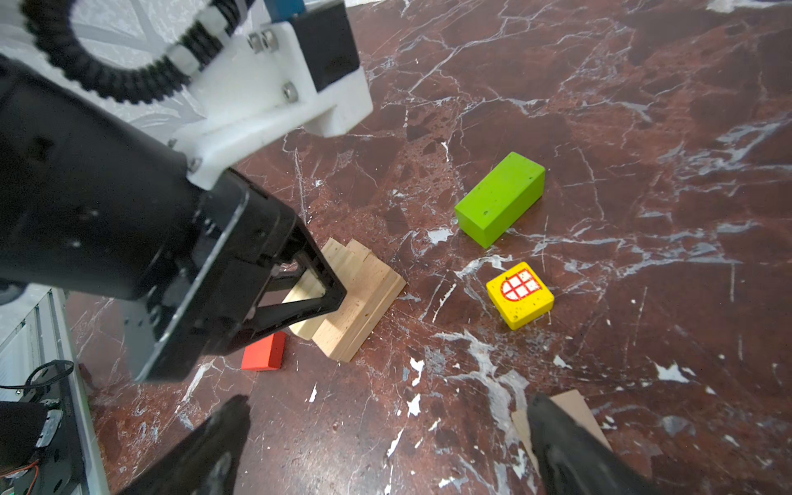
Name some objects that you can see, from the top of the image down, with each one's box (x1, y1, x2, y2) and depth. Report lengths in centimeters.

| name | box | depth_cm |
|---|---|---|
| green rectangular block | [455, 152, 545, 249] | 20.0 |
| natural wooden block | [283, 238, 350, 340] | 18.8 |
| natural wooden block | [313, 240, 405, 361] | 20.8 |
| yellow block | [486, 262, 554, 330] | 17.5 |

